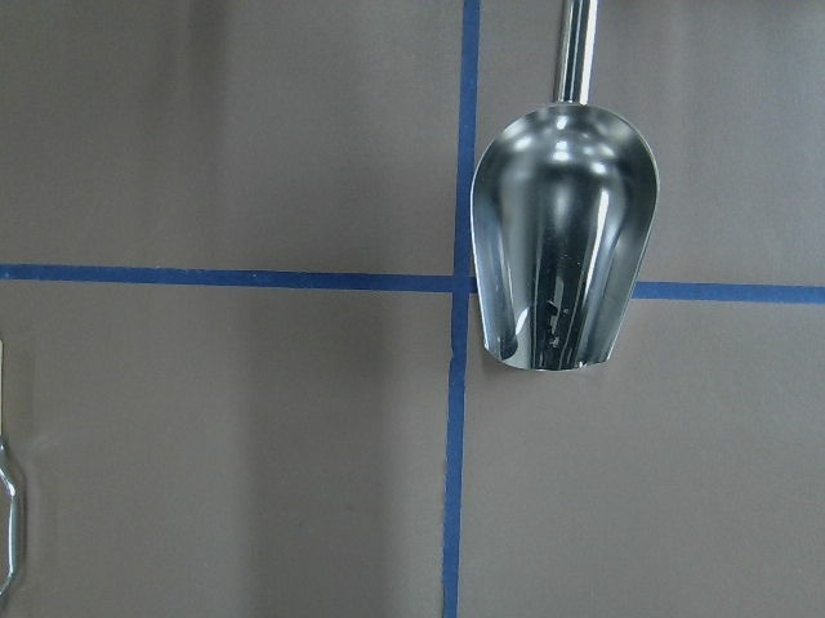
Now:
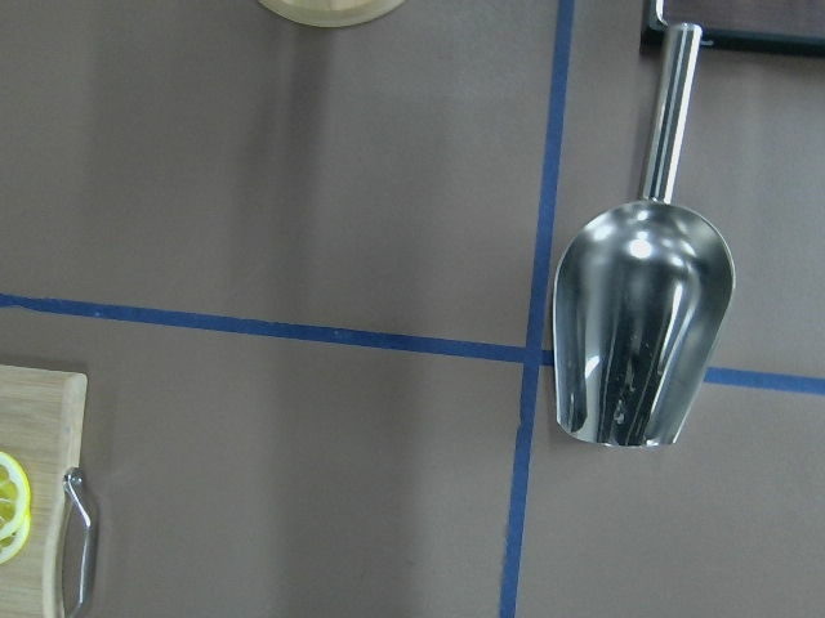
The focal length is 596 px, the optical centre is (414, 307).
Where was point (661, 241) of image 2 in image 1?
[582, 148]
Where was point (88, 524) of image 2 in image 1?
[12, 491]
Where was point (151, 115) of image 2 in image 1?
[43, 58]
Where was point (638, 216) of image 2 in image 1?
[557, 124]
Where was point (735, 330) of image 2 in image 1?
[670, 242]
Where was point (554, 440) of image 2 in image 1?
[489, 370]
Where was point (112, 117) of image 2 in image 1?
[3, 64]
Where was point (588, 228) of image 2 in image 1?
[503, 137]
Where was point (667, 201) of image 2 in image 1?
[583, 102]
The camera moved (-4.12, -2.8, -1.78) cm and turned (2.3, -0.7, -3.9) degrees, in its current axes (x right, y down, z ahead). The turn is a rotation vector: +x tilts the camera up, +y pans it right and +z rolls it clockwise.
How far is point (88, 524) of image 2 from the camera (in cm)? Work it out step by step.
Same point in image 1: (12, 491)
Lens distortion: small
Corrected for the turn = (12, 491) rotated by (-2.3, 0.7, 3.9) degrees = (5, 488)
Disparity in x = 5 - 88 = -83 px
Pixels from centre = 5 - 414 = -409 px
Depth = (focal length · move right - pixels from centre · move ahead) / disparity = (596 · (-4.12) - (-409) · (-1.78)) / (-83) = (-2455.52 - 728.02) / (-83) = -3183.54 / (-83) = 38.4 cm
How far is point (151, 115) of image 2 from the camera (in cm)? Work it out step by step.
Same point in image 1: (43, 58)
Lens distortion: small
Corrected for the turn = (43, 58) rotated by (-2.3, 0.7, 3.9) degrees = (76, 64)
Disparity in x = 76 - 151 = -75 px
Pixels from centre = 76 - 414 = -338 px
Depth = (focal length · move right - pixels from centre · move ahead) / disparity = (596 · (-4.12) - (-338) · (-1.78)) / (-75) = (-2455.52 - 601.64) / (-75) = -3057.16 / (-75) = 40.8 cm
